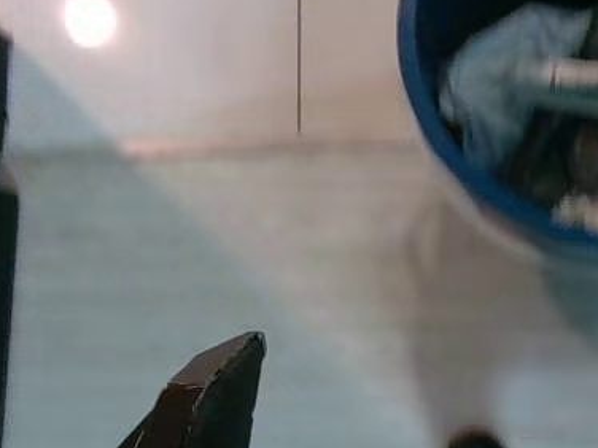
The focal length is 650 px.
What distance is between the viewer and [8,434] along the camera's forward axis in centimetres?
73.4

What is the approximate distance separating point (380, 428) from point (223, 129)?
36.6 cm

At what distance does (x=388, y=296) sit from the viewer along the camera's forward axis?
656 millimetres

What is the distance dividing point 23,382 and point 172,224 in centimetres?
24.4

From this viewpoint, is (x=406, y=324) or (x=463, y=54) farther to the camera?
(x=406, y=324)

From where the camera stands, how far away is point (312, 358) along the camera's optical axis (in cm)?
66.5

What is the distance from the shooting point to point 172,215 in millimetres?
729

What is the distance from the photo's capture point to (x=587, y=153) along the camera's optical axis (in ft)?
1.579

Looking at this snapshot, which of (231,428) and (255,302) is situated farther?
(255,302)

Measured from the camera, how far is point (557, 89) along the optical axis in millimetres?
467

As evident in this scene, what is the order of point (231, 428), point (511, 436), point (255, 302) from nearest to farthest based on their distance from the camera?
point (231, 428), point (511, 436), point (255, 302)

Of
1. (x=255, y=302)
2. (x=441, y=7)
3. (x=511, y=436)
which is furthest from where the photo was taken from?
(x=255, y=302)

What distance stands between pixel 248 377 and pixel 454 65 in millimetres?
433

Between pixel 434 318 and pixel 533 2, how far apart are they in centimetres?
31.1

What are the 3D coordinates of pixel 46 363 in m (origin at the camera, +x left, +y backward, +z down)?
(0.277, -0.737, 0.156)

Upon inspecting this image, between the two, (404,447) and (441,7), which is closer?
(441,7)

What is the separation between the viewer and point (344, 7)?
72.6 cm

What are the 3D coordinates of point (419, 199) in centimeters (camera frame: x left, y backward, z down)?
(-12.7, -66.5, -2.6)

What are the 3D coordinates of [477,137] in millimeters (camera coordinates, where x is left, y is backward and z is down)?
(-143, -502, -69)

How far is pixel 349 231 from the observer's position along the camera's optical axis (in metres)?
0.677

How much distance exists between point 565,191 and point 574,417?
243 mm

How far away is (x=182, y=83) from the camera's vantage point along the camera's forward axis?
75.3 centimetres

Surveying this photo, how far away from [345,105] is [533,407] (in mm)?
373
